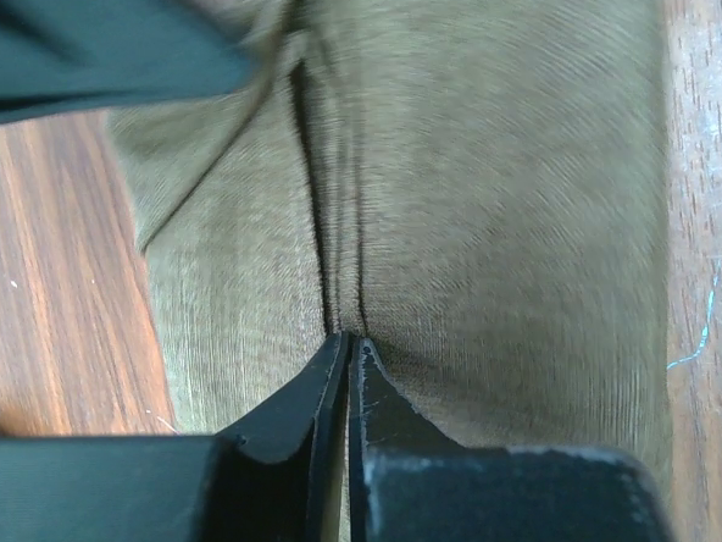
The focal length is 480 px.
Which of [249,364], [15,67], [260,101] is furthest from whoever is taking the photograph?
[249,364]

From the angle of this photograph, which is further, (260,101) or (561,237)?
(260,101)

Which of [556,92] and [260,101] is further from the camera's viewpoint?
[260,101]

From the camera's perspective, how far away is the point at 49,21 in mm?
91

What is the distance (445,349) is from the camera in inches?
5.38

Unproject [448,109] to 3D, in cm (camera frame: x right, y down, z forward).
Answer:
(2.3, -4.3, 12.5)

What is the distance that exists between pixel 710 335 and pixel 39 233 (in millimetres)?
260

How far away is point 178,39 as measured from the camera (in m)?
0.102

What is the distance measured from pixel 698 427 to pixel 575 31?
0.338 feet

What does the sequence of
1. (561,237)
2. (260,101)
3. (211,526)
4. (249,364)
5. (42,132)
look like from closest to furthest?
(211,526)
(561,237)
(260,101)
(249,364)
(42,132)

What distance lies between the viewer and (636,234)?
0.366ft

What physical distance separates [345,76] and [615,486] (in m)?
0.127

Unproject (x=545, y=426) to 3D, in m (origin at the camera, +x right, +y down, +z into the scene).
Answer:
(0.051, 0.043, 0.128)

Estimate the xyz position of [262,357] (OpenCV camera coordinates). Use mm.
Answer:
(-34, 30, 168)

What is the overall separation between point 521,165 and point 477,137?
0.014 m

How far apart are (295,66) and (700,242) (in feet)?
0.386

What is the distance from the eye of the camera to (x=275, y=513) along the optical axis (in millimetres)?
51

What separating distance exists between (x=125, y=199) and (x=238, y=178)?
2.54 inches

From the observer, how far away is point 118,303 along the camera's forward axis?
0.678 feet

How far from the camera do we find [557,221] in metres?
0.118

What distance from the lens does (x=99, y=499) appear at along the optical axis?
32mm

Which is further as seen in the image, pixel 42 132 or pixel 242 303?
pixel 42 132

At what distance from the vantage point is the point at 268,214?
0.155 meters
